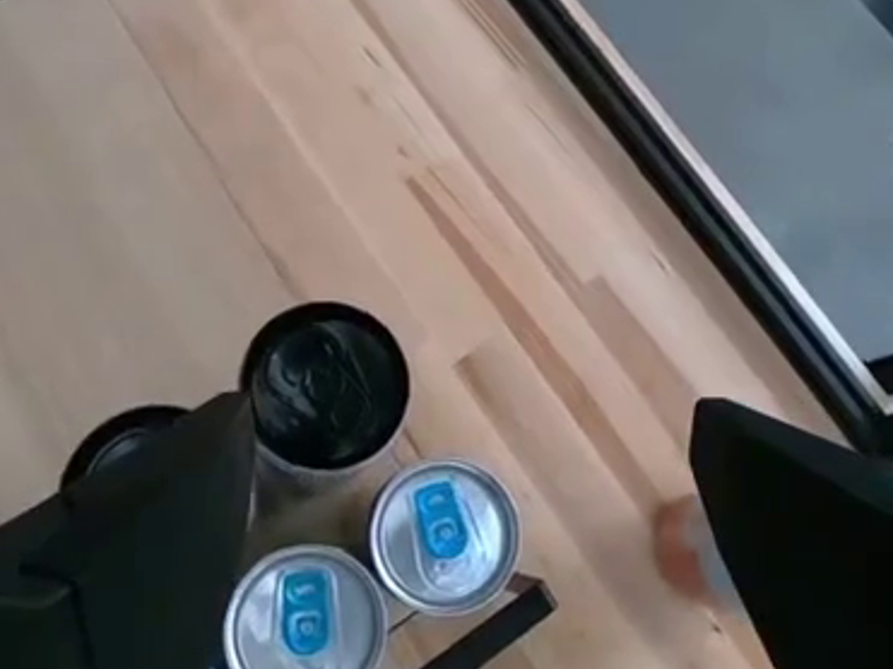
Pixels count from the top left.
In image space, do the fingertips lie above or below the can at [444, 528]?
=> above
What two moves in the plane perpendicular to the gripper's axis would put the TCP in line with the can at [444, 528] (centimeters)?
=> 0.2 cm left, then 11.1 cm down
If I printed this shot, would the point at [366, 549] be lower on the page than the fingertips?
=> yes
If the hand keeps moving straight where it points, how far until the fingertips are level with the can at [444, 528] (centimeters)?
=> 12.2 cm
